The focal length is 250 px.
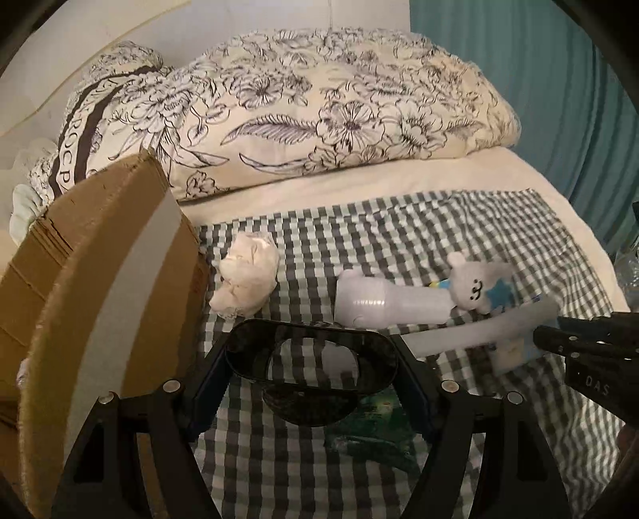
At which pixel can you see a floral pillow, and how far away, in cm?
(320, 108), 29.9 cm

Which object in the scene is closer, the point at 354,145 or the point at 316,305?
the point at 316,305

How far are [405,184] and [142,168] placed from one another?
1.074ft

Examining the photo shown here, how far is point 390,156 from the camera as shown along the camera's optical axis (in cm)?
35.1

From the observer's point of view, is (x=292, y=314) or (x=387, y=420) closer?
(x=387, y=420)

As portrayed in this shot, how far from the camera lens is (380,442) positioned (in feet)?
0.43

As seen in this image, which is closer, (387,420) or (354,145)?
(387,420)

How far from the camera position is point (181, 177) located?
0.31 m

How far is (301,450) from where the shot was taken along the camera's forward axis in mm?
147

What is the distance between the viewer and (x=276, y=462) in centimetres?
14.0

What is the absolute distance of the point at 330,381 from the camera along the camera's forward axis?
0.18 m

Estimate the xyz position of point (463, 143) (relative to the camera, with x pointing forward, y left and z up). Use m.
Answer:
(0.344, -0.286, 0.242)

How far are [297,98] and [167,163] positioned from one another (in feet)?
0.69

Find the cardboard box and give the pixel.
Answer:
(92, 288)

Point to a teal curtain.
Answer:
(539, 80)

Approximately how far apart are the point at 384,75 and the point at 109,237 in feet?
1.60

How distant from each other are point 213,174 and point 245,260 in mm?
182

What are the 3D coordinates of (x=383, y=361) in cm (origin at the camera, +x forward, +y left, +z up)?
(9.9, -3.2, -3.8)

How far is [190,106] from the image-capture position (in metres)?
0.28

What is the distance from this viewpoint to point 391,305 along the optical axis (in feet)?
0.59
